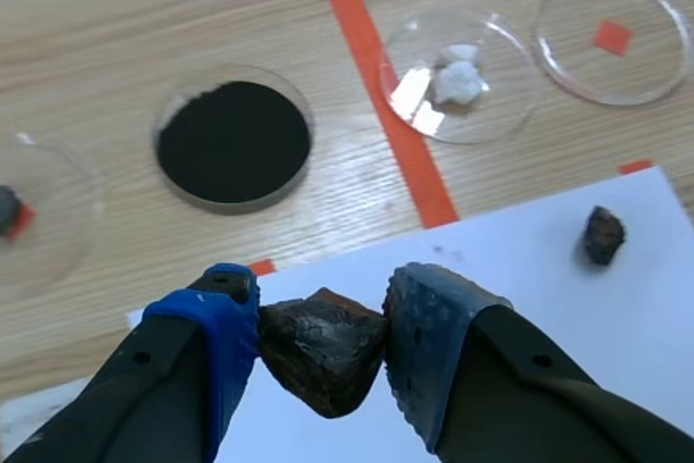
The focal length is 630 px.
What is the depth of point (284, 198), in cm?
33.6
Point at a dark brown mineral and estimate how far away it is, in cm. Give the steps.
Position in the image: (322, 340)
Opposite edges: (293, 392), (341, 297)
Size in the image = sqrt((341 - 293)**2 + (392 - 297)**2) = 106 px
True size ~ 2.5 cm
Distance from the camera = focal length * true size / size in the image = 630 * 2.5 / 106 = 14.9 cm
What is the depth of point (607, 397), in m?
0.090
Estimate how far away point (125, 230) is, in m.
0.330
